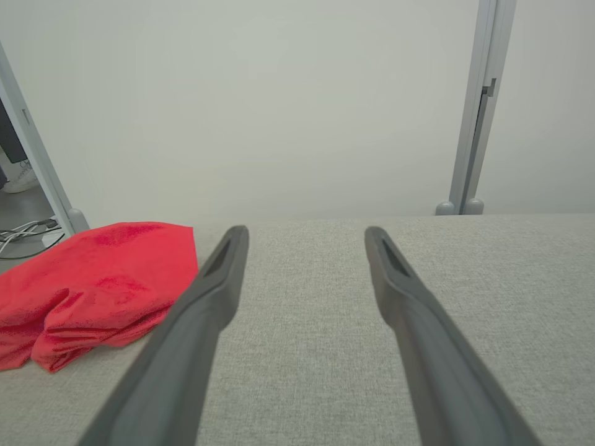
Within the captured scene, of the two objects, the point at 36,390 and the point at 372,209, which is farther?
the point at 372,209

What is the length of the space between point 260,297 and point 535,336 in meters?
0.23

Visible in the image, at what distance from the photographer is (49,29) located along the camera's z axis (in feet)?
2.01

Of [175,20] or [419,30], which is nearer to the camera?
[419,30]

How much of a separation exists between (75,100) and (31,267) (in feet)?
1.85

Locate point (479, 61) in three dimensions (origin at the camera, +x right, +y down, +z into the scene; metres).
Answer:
(0.344, -0.307, 0.536)

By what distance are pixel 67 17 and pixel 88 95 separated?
0.502ft

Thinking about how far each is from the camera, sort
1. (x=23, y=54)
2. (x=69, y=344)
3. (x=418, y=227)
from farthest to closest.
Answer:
(x=23, y=54)
(x=418, y=227)
(x=69, y=344)

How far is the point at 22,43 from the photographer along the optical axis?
63.5 cm

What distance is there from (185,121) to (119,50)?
0.604ft

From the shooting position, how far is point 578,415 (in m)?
0.17

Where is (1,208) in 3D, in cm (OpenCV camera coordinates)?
(-148.5, -7.3, 154.1)

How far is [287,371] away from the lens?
0.23 metres

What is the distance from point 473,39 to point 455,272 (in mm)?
477

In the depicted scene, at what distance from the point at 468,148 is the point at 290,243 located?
1.585 feet

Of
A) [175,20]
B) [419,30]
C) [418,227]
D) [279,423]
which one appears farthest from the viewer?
[175,20]

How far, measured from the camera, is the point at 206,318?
0.07m

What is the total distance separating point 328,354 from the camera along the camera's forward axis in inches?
9.22

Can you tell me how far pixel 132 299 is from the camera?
26.6 centimetres

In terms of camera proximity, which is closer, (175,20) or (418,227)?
(418,227)

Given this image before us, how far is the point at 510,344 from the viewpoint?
0.22 meters

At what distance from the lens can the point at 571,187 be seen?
25.00 inches

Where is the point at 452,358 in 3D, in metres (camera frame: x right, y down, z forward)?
(0.032, 0.028, 0.060)
